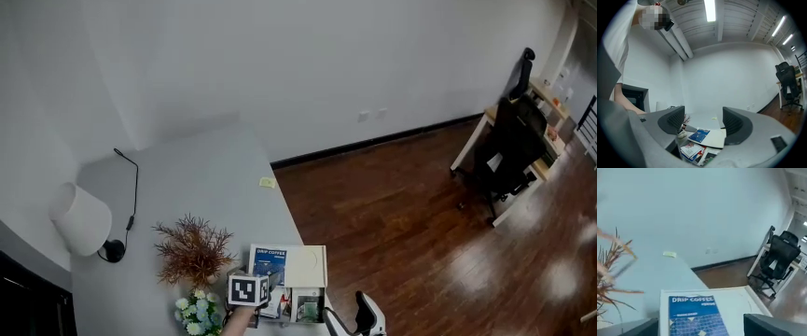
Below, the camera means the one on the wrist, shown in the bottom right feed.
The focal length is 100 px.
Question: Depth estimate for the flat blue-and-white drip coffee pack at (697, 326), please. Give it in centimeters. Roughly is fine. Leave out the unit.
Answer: 13

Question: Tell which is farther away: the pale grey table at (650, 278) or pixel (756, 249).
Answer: pixel (756, 249)

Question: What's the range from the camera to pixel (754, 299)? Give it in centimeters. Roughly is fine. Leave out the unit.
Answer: 22

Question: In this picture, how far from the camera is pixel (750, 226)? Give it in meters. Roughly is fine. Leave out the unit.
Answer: 1.96

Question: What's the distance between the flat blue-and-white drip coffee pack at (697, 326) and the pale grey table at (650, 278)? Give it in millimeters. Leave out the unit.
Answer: 228

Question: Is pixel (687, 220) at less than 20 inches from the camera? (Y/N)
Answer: N

